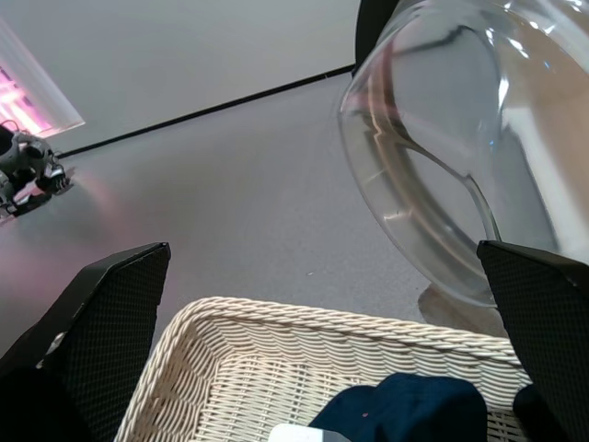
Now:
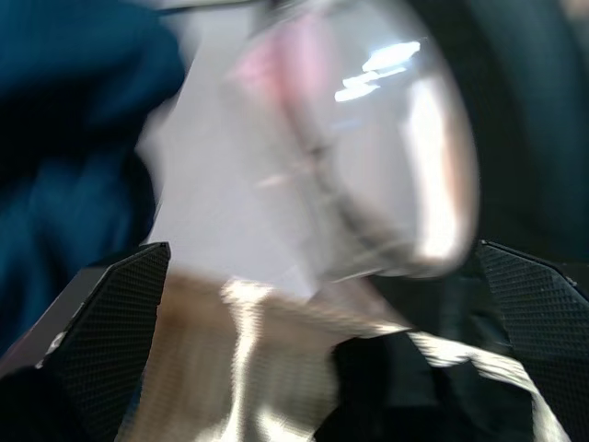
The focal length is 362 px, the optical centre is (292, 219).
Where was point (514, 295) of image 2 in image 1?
on the gripper
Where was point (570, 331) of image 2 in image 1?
on the gripper
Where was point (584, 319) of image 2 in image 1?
on the gripper
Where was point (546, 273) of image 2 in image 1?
on the gripper
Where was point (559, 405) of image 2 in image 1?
on the gripper
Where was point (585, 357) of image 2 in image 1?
on the gripper
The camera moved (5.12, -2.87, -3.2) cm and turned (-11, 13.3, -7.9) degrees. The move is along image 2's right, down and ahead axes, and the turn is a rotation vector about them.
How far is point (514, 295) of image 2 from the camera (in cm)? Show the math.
In image 1: it moves with the camera, so can't triangulate
Estimated depth ≈ 8.4 cm
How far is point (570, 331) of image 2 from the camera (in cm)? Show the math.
In image 1: it moves with the camera, so can't triangulate
Estimated depth ≈ 6.9 cm
